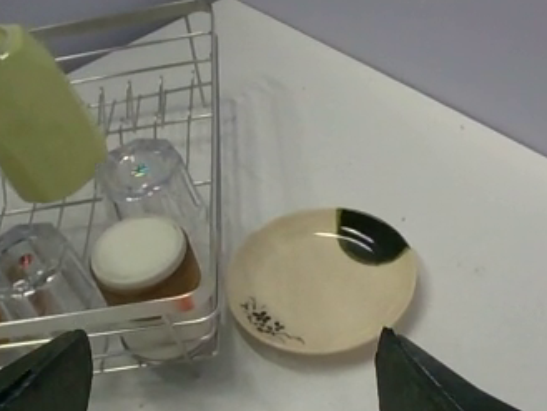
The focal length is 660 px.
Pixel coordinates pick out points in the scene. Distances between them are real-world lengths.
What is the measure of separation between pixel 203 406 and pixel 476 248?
0.829ft

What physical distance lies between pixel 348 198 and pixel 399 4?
21.3 cm

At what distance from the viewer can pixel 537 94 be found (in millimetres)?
584

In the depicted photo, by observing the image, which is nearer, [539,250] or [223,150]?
[539,250]

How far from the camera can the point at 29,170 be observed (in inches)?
18.35

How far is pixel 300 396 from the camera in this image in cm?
45.5

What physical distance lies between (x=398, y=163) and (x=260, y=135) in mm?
152

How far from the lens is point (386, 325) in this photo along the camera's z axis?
0.477 metres

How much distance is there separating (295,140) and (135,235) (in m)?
0.279

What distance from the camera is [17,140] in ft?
1.485

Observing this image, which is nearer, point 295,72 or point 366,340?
point 366,340

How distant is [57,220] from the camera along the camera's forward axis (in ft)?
2.098

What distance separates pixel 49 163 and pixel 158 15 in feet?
1.537

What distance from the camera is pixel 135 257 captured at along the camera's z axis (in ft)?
1.388

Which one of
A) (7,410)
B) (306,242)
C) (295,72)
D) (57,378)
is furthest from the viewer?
(295,72)

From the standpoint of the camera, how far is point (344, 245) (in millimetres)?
552

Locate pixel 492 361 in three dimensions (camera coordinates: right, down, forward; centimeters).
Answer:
(15.4, 11.0, 45.5)

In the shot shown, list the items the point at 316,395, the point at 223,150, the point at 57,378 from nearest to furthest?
the point at 57,378 → the point at 316,395 → the point at 223,150

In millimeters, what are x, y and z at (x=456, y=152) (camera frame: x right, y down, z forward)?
(172, -49, 627)

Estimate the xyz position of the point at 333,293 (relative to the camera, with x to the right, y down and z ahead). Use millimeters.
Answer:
(47, 71, 518)

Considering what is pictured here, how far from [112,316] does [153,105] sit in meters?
0.414

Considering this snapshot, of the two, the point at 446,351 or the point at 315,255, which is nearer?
the point at 446,351

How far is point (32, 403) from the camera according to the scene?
0.106m
